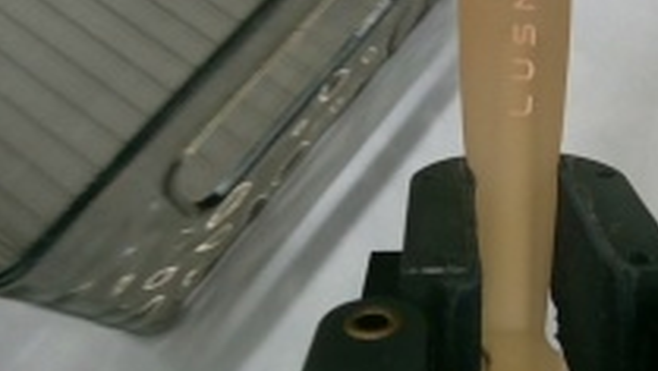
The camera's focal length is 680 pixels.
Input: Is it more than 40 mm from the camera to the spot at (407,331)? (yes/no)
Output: yes
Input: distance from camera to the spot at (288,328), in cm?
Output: The range from the camera to the spot at (288,328) is 19.2 cm.
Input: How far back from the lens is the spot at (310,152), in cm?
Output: The spot at (310,152) sits 20.7 cm from the camera.
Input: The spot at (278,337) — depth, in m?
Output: The z-distance from the camera to the spot at (278,337) is 0.192 m.
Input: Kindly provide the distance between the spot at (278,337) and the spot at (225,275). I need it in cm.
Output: The 3D distance between the spot at (278,337) and the spot at (225,275) comes to 2.4 cm.
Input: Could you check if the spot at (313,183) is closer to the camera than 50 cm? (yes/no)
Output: yes
